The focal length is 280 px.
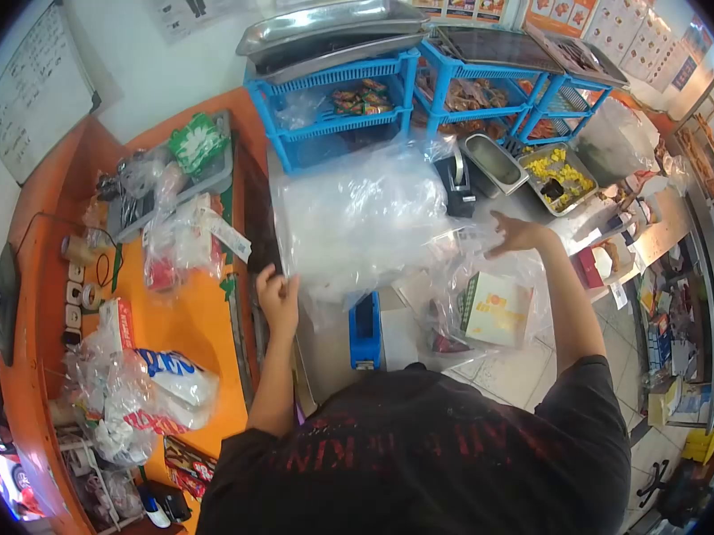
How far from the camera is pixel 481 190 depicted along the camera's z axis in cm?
58.3

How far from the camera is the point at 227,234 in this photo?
2.028ft

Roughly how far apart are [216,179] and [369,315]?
47.2 centimetres

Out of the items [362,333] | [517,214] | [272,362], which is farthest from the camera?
[517,214]

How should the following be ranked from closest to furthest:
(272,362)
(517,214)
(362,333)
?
1. (272,362)
2. (362,333)
3. (517,214)

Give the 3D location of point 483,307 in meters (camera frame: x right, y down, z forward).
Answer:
(0.201, 0.063, 0.400)

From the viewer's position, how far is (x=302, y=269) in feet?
1.91

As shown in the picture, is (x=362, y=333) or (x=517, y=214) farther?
(x=517, y=214)

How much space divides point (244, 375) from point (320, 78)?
614mm

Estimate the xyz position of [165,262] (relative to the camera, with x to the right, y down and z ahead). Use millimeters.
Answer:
(-450, -12, 533)

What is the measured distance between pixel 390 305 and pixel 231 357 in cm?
37.4

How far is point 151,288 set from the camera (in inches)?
21.66

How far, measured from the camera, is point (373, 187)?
54.0 centimetres

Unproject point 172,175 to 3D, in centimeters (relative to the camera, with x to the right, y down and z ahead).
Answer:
(-48.0, -24.1, 56.9)

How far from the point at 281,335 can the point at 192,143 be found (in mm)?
543

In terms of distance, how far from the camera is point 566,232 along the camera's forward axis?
0.58m

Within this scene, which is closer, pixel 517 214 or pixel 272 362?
pixel 272 362

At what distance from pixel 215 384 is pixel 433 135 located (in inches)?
28.36

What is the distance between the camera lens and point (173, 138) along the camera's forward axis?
0.58 m

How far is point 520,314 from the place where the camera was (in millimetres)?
391

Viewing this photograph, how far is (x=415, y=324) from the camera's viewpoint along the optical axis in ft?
1.80

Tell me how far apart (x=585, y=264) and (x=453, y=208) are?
40.2cm
